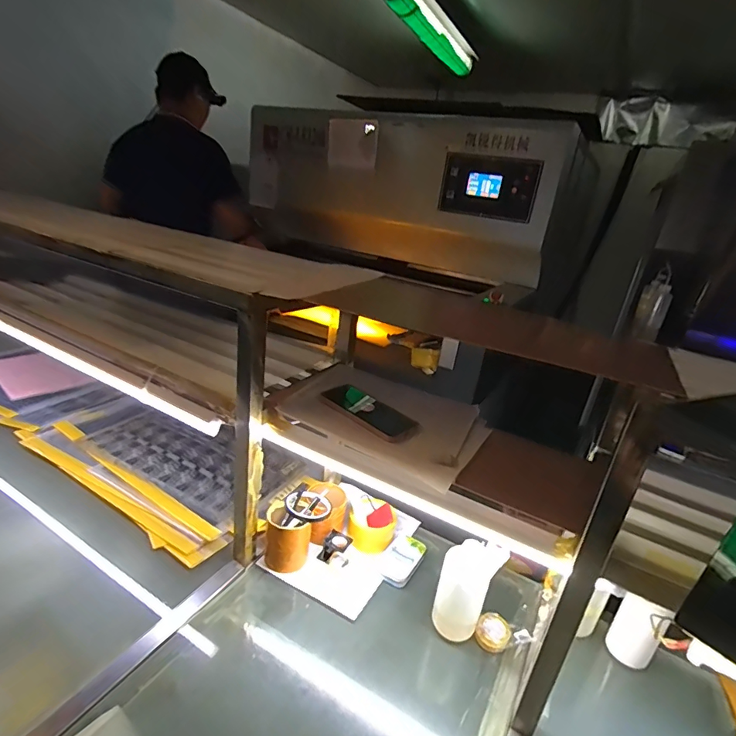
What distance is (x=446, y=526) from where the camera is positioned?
1005 mm

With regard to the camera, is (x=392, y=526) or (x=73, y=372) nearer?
(x=392, y=526)

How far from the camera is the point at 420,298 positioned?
2.08 m

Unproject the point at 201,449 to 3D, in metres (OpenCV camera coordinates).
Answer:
(-0.427, 0.209, 1.138)

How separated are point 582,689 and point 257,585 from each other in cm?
61.2

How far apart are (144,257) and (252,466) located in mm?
497

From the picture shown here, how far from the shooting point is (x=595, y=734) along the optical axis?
0.75 m

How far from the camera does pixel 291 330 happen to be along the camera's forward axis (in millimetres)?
2156

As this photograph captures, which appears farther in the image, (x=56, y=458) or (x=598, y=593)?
(x=56, y=458)

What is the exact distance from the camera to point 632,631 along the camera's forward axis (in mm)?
734

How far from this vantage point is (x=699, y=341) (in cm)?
210.4

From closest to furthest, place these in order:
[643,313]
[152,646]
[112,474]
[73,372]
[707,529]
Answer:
1. [707,529]
2. [152,646]
3. [112,474]
4. [73,372]
5. [643,313]

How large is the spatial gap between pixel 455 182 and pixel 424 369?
3.431 ft

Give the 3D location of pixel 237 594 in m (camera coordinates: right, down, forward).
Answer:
(-0.229, 0.398, 0.780)

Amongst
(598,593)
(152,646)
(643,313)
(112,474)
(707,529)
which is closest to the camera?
(707,529)

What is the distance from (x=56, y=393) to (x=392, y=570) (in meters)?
1.21

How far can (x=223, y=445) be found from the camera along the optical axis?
1170 mm

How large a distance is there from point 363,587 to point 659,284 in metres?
1.83

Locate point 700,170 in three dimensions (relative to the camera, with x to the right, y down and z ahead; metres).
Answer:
(1.571, -0.935, 2.102)

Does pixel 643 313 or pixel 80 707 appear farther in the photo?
pixel 643 313

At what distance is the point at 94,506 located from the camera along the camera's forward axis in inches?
55.26

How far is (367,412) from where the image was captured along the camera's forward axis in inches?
28.66

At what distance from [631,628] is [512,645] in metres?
0.20
